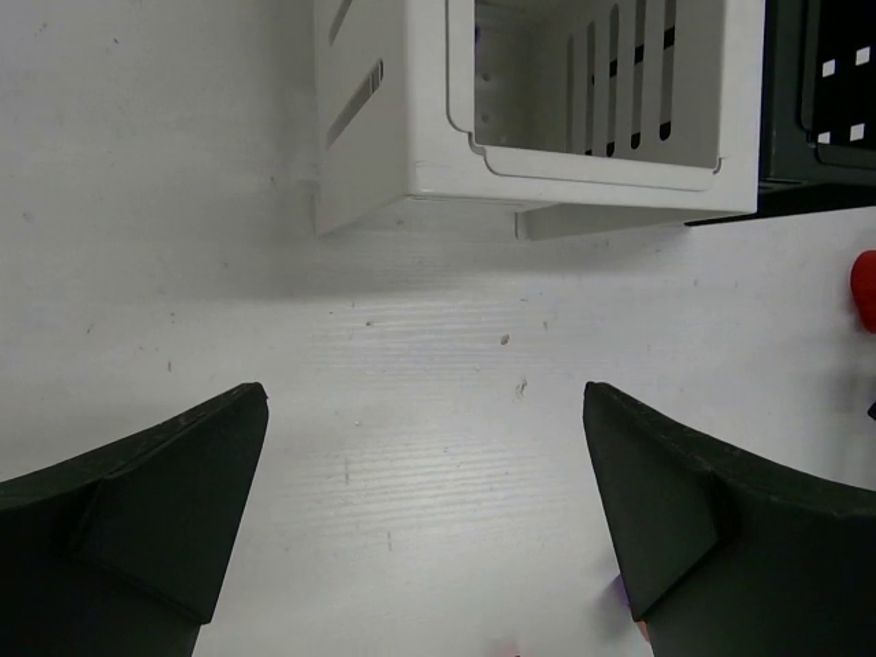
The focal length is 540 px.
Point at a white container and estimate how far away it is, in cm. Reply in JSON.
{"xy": [582, 115], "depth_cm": 20.2}
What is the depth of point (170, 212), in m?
0.213
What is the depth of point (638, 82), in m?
0.172
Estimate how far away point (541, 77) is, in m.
0.225
